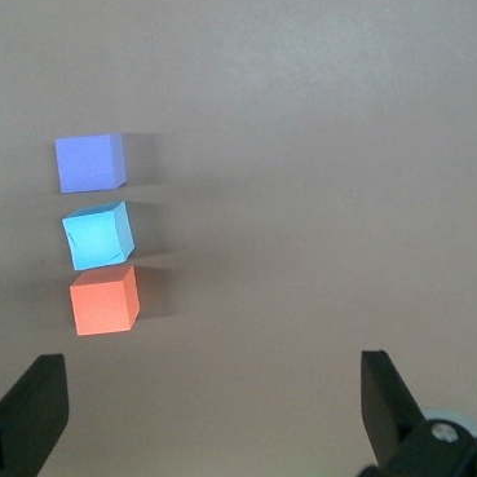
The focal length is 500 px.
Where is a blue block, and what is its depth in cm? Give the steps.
Pixel: (97, 237)
Edge pixels: (93, 208), (105, 265)
Apparent span = sqrt((105 - 93)^2 + (265 - 208)^2) = 58 px
True span ≈ 6.6 cm
Depth = focal length * true span / apparent span = 500 * 6.6 / 58 = 56.9 cm
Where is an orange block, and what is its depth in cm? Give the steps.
Pixel: (102, 301)
Edge pixels: (71, 306), (139, 295)
Apparent span = sqrt((139 - 71)^2 + (306 - 295)^2) = 69 px
True span ≈ 7.9 cm
Depth = focal length * true span / apparent span = 500 * 7.9 / 69 = 57.2 cm
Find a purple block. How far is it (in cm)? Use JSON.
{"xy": [89, 163], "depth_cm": 54.9}
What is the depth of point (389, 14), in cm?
58.7
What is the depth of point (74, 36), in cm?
58.5
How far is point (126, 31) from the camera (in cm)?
58.5
